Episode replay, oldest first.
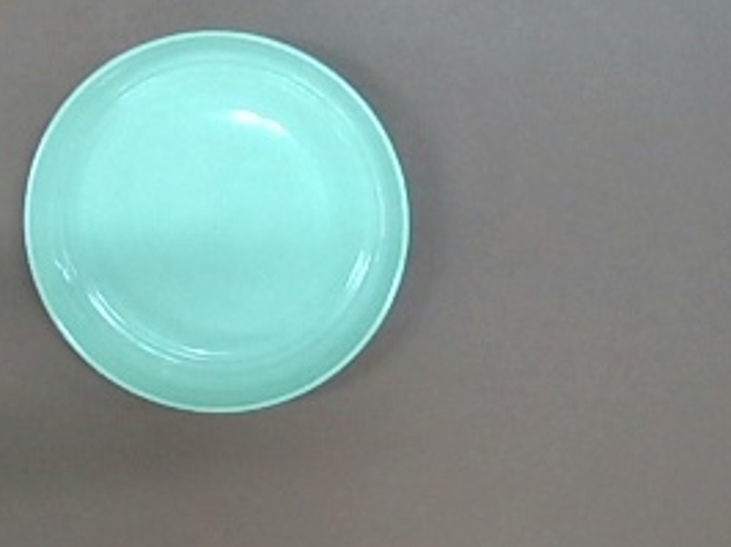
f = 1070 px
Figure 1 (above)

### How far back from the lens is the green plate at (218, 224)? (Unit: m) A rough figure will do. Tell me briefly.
Depth: 0.57 m.

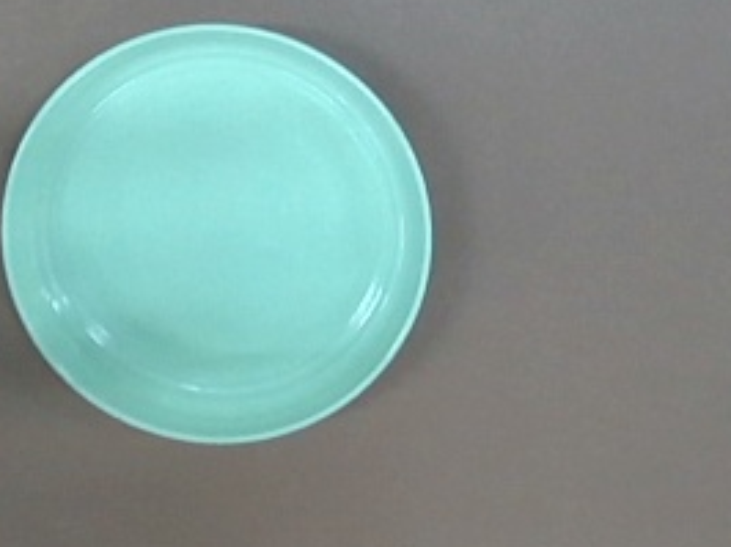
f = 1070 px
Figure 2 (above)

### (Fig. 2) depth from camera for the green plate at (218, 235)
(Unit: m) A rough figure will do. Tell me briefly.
Depth: 0.51 m.

